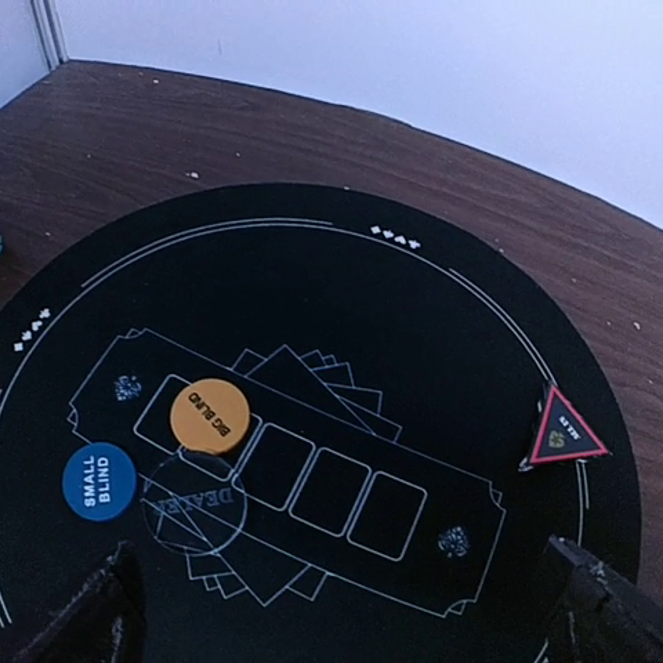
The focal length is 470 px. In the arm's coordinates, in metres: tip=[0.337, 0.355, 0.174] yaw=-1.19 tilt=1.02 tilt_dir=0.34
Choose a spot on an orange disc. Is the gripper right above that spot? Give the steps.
Orange disc: pixel (212, 410)
Where the gripper would land: (325, 600)
Offset right in the picture ≈ -0.069 m
Offset up in the picture ≈ 0.108 m
Picture right, in the arm's axes = (cos(yaw), sin(yaw)) = (cos(-1.19), sin(-1.19)) = (0.372, -0.928)
Picture up, in the arm's axes = (-sin(yaw), cos(yaw)) = (0.928, 0.372)
Move = offset right × picture right + offset up × picture up = -0.069 × (0.372, -0.928) + 0.108 × (0.928, 0.372) = (0.075, 0.104) m
New position = tip + move = (0.337, 0.355) + (0.075, 0.104) = (0.412, 0.459) m
Distance to move = √(0.075² + 0.104²) = 0.128 m
Lined up (within 0.02 m)? 0.128 ≥ 0.02, so no
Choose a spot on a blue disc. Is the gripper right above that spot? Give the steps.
Blue disc: pixel (98, 475)
Where the gripper would land: (325, 600)
Offset right in the picture ≈ -0.135 m
Offset up in the picture ≈ 0.062 m
Picture right, in the arm's axes = (cos(yaw), sin(yaw)) = (cos(-1.19), sin(-1.19)) = (0.372, -0.928)
Picture up, in the arm's axes = (-sin(yaw), cos(yaw)) = (0.928, 0.372)
Move = offset right × picture right + offset up × picture up = -0.135 × (0.372, -0.928) + 0.062 × (0.928, 0.372) = (0.007, 0.148) m
New position = tip + move = (0.337, 0.355) + (0.007, 0.148) = (0.344, 0.503) m
Distance to move = √(0.007² + 0.148²) = 0.148 m
Lined up (within 0.02 m)? 0.148 ≥ 0.02, so no
